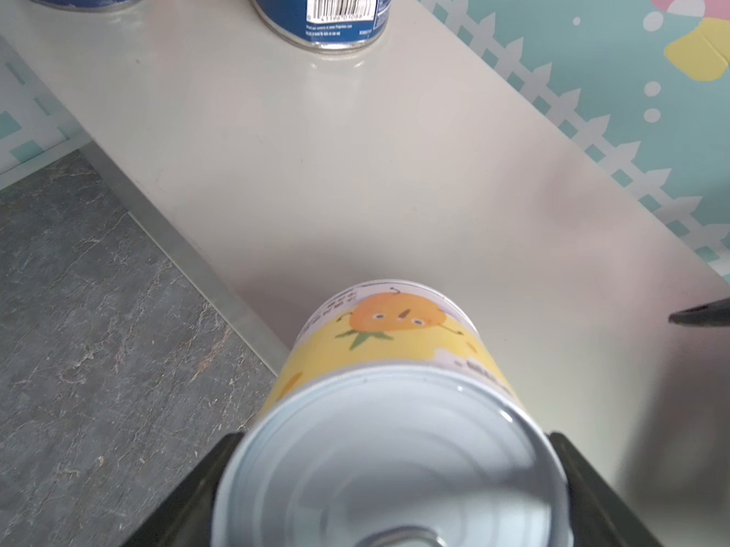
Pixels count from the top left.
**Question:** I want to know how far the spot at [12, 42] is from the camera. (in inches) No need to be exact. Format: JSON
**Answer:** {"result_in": 7}

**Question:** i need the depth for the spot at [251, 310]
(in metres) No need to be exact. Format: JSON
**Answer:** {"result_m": 0.16}

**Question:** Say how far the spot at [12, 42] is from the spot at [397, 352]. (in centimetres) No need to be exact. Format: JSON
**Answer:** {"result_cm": 23}

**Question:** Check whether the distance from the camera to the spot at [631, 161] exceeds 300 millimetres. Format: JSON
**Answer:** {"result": true}

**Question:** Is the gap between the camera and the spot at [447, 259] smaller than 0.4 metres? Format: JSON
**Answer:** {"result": true}

